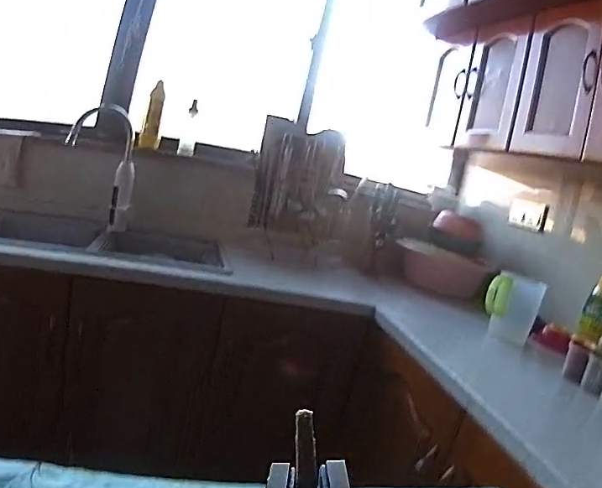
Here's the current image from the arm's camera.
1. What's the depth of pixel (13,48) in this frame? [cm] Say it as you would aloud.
One hundred fifty-eight centimetres
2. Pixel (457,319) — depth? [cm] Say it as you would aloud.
One hundred thirty centimetres
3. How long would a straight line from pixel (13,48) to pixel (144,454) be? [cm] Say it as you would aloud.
One hundred forty-seven centimetres
